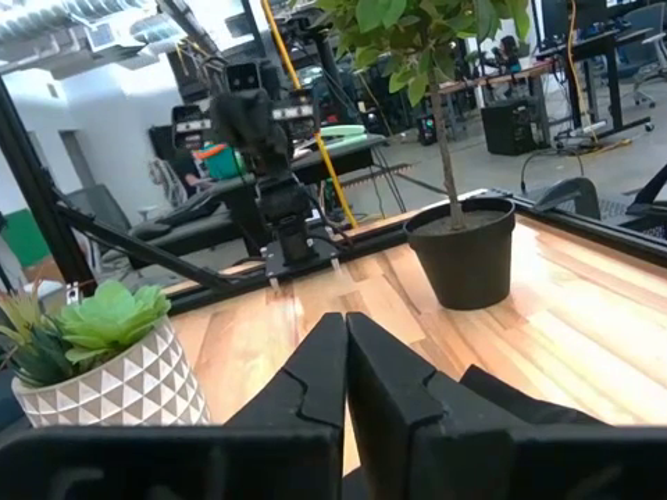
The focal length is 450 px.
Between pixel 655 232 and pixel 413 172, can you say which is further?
pixel 413 172

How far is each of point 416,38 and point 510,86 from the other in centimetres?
498.6

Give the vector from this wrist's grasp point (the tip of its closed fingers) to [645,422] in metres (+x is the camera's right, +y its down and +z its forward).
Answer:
(0.202, 0.095, 0.200)

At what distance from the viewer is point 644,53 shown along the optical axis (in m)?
5.058

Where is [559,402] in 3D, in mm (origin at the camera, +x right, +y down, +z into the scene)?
(168, 114, 345)

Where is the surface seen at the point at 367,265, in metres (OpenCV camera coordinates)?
(0.053, 0.025, 0.723)

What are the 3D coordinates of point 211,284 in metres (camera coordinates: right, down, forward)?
(-0.208, 0.058, 0.762)

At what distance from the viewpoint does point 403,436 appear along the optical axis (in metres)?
0.064

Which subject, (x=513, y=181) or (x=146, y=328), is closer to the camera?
(x=146, y=328)

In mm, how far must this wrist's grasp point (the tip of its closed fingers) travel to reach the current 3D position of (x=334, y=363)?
33

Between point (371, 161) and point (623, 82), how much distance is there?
5311 millimetres

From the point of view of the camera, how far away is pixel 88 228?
0.716 meters

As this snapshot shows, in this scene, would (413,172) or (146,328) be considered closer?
(146,328)

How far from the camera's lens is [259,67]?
0.553 m

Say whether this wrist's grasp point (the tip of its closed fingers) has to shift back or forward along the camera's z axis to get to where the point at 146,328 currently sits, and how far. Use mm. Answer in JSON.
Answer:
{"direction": "forward", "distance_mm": 241}

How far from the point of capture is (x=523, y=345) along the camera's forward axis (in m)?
0.424

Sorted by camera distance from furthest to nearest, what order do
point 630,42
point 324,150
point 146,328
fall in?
point 630,42 > point 324,150 > point 146,328

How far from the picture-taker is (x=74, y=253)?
2.367 ft

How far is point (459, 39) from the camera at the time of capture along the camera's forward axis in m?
0.436

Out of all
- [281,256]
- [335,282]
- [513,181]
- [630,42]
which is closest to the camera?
[335,282]

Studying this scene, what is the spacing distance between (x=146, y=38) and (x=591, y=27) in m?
4.222

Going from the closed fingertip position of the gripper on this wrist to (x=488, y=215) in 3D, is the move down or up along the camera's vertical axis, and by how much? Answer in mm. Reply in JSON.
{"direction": "up", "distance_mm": 58}

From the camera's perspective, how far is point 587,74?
4.385m

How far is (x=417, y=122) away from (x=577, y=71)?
1610 mm

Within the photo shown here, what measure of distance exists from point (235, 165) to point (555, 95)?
175.13 inches

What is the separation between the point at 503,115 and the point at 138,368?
4896 millimetres

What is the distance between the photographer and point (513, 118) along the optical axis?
14.910 feet
